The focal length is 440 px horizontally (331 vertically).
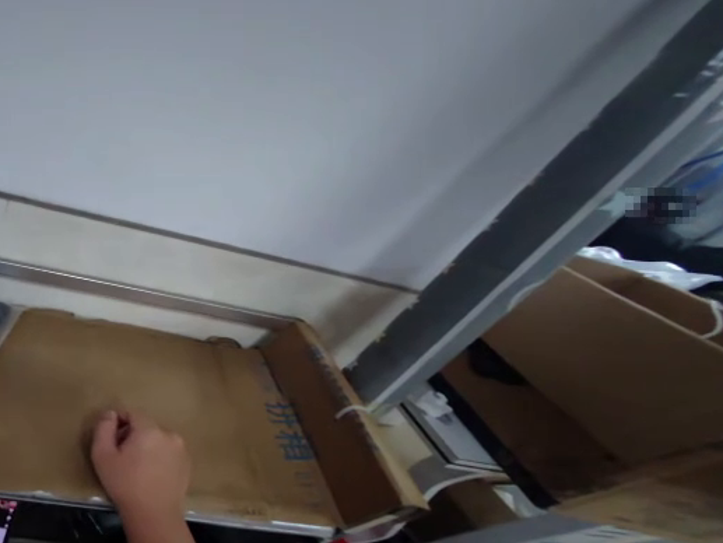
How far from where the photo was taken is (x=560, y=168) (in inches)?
22.67

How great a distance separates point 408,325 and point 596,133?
0.263 metres

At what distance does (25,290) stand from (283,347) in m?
0.383

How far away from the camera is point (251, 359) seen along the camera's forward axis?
663mm

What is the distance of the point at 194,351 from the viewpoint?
616 millimetres

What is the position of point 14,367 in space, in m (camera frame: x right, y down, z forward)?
(-0.338, 0.132, 0.377)

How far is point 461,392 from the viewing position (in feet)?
2.591

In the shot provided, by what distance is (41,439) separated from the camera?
332 millimetres

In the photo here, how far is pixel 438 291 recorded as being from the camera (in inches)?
23.70

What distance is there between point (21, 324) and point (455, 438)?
0.598 metres

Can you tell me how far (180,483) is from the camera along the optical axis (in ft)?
1.157

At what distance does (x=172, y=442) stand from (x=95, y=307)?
0.317m

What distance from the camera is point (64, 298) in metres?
0.534

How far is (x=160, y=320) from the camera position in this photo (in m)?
0.626

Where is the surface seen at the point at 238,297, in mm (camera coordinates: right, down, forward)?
(-144, 42, 631)

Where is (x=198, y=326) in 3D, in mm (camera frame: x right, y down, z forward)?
(-211, 102, 658)
